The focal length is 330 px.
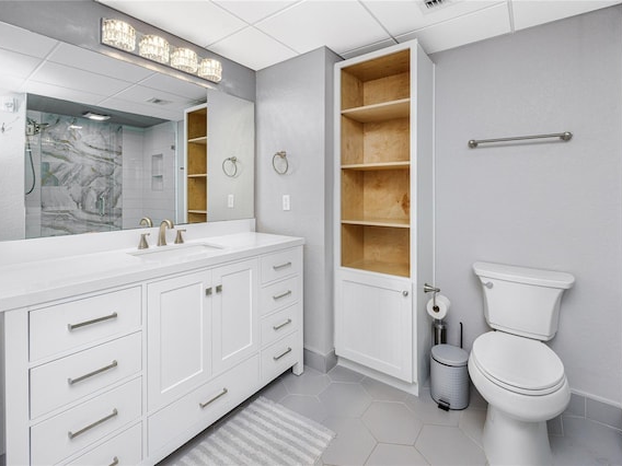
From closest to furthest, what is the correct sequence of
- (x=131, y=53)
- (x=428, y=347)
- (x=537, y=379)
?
(x=537, y=379)
(x=131, y=53)
(x=428, y=347)

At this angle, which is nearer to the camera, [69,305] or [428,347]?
[69,305]

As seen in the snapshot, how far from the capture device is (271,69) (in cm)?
247

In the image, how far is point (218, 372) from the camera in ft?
5.60

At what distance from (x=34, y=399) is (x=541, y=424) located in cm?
202

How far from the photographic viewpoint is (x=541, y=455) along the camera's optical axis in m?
1.45

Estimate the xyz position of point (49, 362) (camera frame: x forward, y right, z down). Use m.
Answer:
(1.13, -0.88, 0.44)

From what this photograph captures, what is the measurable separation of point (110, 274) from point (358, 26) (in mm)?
1851

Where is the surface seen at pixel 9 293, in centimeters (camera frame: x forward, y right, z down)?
(106, -95, 19)

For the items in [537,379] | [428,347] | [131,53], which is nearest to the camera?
[537,379]

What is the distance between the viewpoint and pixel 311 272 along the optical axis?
235 centimetres

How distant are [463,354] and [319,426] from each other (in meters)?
0.95

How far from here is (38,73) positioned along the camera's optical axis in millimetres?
1542

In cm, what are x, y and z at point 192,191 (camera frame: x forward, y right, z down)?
(218, -78, -27)

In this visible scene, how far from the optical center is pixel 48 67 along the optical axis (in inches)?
61.6

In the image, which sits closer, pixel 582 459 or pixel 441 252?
pixel 582 459

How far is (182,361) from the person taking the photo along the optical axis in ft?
5.05

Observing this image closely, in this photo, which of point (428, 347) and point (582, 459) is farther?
point (428, 347)

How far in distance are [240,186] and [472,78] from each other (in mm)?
1741

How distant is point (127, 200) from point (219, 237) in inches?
25.3

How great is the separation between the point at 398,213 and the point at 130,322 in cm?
181

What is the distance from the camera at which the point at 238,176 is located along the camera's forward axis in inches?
97.0

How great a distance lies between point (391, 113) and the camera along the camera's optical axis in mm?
2263
